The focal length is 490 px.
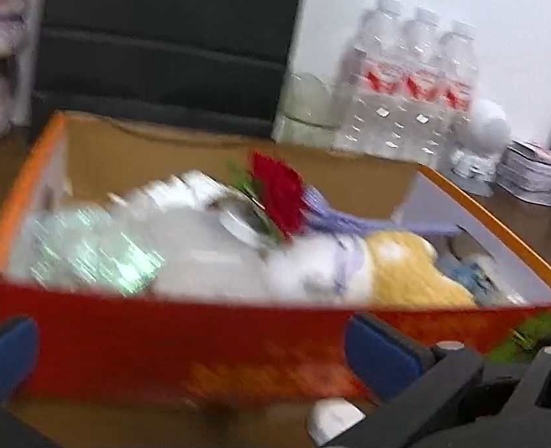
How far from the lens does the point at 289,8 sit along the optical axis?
44.6 cm

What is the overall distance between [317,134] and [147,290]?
372 millimetres

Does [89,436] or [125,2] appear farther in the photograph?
[125,2]

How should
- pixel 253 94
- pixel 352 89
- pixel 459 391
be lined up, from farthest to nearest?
1. pixel 352 89
2. pixel 253 94
3. pixel 459 391

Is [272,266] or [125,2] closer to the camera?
[272,266]

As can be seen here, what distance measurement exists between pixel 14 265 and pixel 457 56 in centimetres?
60.4

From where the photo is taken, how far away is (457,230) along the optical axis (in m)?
0.391

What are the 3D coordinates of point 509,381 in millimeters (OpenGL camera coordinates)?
(48, -32, -88)

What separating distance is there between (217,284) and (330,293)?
0.209 ft

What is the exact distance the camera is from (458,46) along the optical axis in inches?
23.87

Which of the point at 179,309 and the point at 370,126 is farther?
the point at 370,126

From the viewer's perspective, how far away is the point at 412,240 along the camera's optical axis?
311 millimetres

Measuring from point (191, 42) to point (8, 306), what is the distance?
346mm

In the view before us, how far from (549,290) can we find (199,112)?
1.161 feet

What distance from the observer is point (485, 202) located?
25.80 inches

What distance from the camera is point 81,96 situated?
43.4 centimetres

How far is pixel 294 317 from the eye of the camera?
19.9 cm

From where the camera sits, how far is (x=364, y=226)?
1.119 ft

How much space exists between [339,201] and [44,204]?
0.262 m

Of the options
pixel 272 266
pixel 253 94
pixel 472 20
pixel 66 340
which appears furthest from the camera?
pixel 472 20

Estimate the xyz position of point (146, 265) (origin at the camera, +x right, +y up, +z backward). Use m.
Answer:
(-0.063, -0.021, -0.236)

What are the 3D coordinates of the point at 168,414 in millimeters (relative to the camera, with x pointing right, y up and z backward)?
(-47, -89, -214)

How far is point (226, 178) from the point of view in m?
0.404
